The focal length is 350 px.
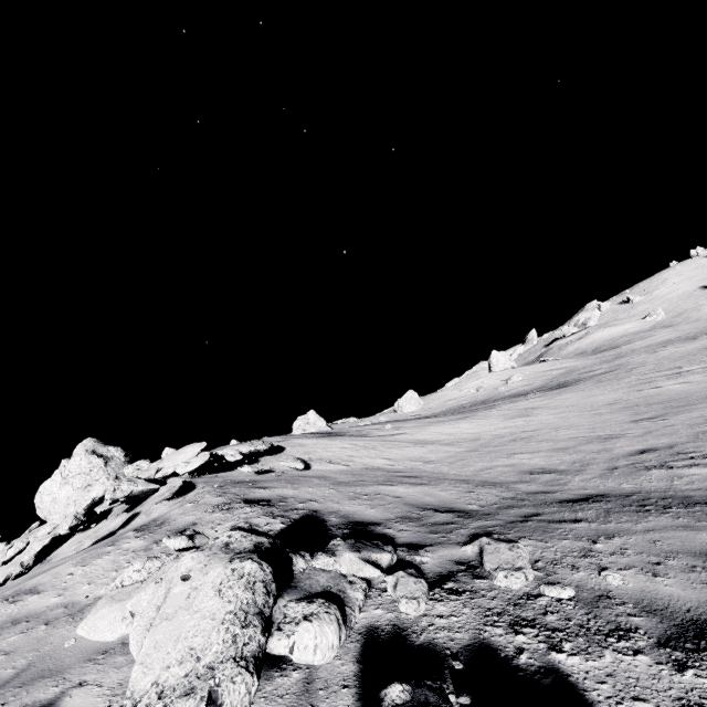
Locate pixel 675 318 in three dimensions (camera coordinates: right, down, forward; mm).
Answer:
(70199, -7586, 77062)

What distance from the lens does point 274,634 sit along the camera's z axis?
2514mm

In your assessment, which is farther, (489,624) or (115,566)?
(115,566)

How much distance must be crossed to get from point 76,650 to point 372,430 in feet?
57.2

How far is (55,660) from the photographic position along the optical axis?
3.60 m

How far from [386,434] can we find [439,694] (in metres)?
16.7

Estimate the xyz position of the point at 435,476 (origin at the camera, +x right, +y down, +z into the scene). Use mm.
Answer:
(2274, 3403, 9766)

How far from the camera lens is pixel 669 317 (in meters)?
79.9

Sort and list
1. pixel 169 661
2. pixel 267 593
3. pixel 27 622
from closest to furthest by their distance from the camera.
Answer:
pixel 169 661
pixel 267 593
pixel 27 622

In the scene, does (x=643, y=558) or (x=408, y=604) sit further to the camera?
(x=643, y=558)

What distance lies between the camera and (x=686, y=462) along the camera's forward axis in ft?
25.9

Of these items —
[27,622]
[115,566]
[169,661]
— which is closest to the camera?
[169,661]

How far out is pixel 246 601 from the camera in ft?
8.40

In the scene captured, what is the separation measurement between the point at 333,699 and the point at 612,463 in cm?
921

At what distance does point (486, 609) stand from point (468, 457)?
352 inches

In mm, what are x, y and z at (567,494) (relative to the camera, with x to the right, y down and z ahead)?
(4349, 2865, 7191)

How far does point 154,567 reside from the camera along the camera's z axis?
349cm

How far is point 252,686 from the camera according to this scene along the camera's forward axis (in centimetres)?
212

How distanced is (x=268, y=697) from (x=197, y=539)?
212 centimetres

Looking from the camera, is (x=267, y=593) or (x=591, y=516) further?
(x=591, y=516)

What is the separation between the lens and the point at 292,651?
2.46m

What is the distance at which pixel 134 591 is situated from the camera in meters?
3.20

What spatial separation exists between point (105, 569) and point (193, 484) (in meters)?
3.39
